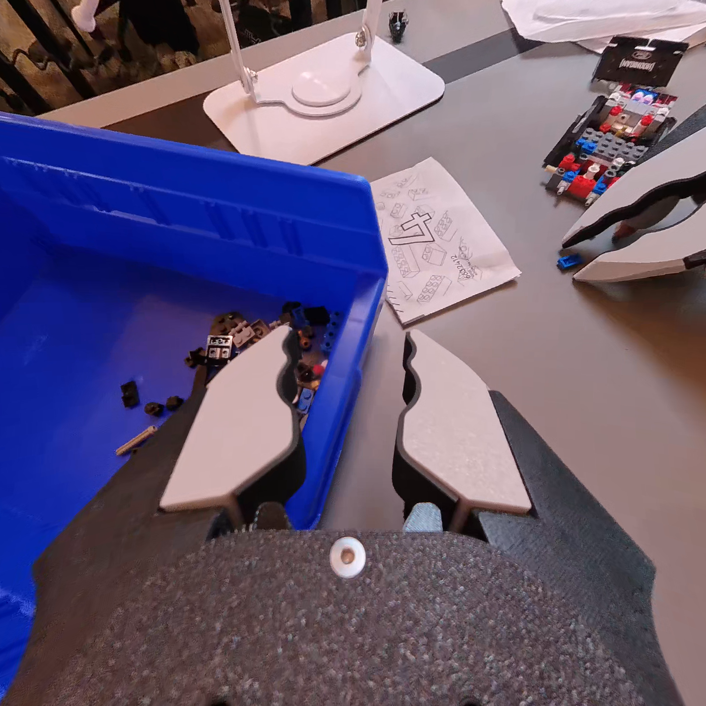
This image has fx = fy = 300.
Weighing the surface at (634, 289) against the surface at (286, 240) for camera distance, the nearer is the surface at (286, 240).
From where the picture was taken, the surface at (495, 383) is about 19.6 cm away.
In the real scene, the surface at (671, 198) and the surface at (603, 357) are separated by 12.1 cm, point to point.
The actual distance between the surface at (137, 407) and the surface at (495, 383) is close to 24.1 cm.
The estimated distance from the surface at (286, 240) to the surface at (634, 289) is 24.9 cm.
